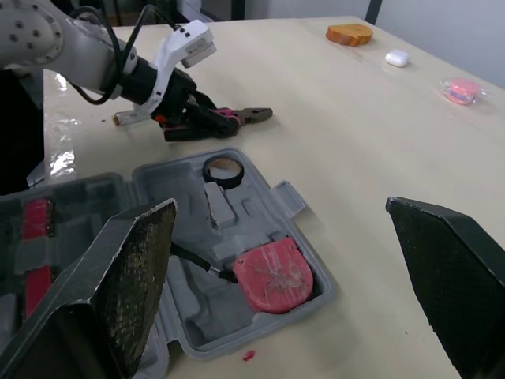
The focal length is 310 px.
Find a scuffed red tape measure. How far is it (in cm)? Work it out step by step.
Location: (272, 272)
Opposite edges: (259, 246), (291, 309)
Span in the image = sqrt((291 - 259)**2 + (309 - 246)**2) = 71 px
Actual span ~ 5.7 cm
Distance = focal length * actual span / span in the image = 310 * 5.7 / 71 = 24.9 cm
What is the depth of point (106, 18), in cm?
29.8
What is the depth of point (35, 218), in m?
0.260
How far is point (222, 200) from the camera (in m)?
0.305
